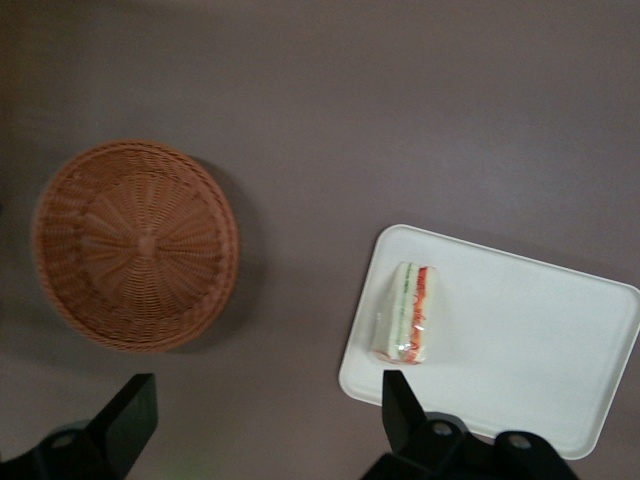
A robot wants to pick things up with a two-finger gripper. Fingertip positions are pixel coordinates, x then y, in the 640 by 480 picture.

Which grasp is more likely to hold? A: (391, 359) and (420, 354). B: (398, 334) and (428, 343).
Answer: B

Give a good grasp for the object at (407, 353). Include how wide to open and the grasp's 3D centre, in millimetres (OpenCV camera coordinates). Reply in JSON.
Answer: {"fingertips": [[395, 338], [429, 345]], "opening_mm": 49, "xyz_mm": [126, 136, 546]}

